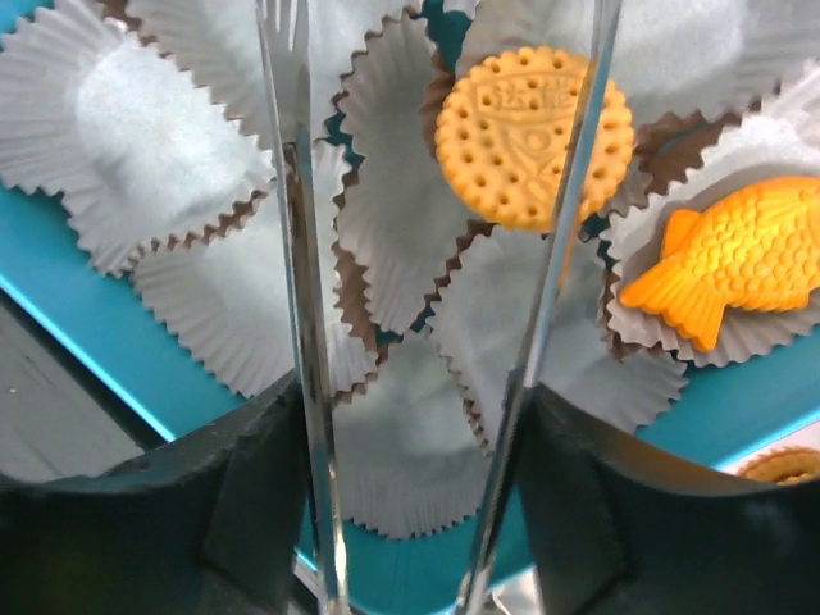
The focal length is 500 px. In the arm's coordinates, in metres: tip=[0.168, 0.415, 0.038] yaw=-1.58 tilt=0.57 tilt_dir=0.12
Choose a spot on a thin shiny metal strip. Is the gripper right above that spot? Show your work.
Thin shiny metal strip: pixel (565, 205)
Going straight down, the gripper lands at: (409, 375)
Gap right in the image ≈ 0.041 m
Gap up in the image ≈ 0.051 m
Image right, in the arm's axes = (cos(yaw), sin(yaw)) = (cos(-1.58), sin(-1.58)) = (-0.009, -1.000)
Image up, in the arm's axes = (-sin(yaw), cos(yaw)) = (1.000, -0.009)
Move = gap right * image right + gap up * image up = 0.041 * (-0.009, -1.000) + 0.051 * (1.000, -0.009) = (0.051, -0.041) m
Target = tip + move = (0.168, 0.415) + (0.051, -0.041) = (0.219, 0.374) m
Distance to move = sqrt(0.051^2 + (-0.041)^2) = 0.065 m
Lined up (within 0.02 m)? 0.065 >= 0.02, so no
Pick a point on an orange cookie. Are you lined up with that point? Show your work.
Orange cookie: pixel (505, 118)
Going straight down, the gripper lands at: (409, 375)
Gap right in the image ≈ 0.025 m
Gap up in the image ≈ 0.071 m
Image right, in the arm's axes = (cos(yaw), sin(yaw)) = (cos(-1.58), sin(-1.58)) = (-0.009, -1.000)
Image up, in the arm's axes = (-sin(yaw), cos(yaw)) = (1.000, -0.009)
Move = gap right * image right + gap up * image up = 0.025 * (-0.009, -1.000) + 0.071 * (1.000, -0.009) = (0.071, -0.026) m
Target = tip + move = (0.168, 0.415) + (0.071, -0.026) = (0.239, 0.389) m
Distance to move = sqrt(0.071^2 + (-0.026)^2) = 0.076 m
Lined up (within 0.02 m)? 0.076 >= 0.02, so no
